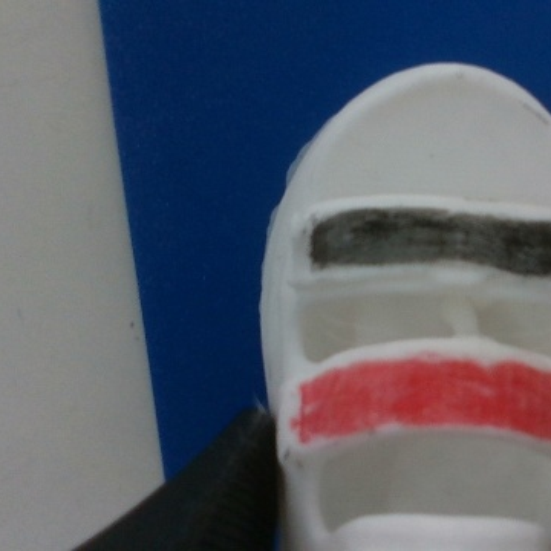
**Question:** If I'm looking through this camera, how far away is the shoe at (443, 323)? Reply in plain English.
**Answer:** The camera sees the shoe at (443, 323) at a depth of 9.2cm.

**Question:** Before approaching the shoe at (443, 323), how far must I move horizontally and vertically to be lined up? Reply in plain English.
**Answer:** In the wrist camera view, aligning the jaws with the shoe at (443, 323) takes a move of 0.1cm right and 3.4cm up.

